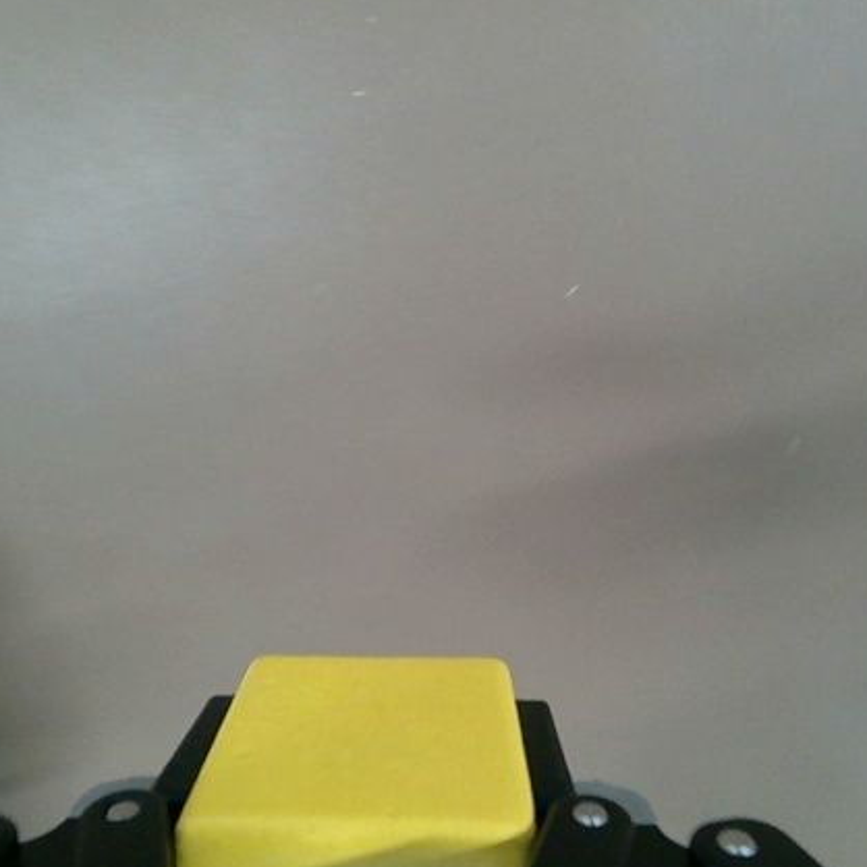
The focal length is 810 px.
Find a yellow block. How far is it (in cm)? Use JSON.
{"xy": [359, 812], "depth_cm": 11.4}
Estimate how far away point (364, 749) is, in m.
0.128
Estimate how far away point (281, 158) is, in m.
0.402
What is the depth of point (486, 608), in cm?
46.6
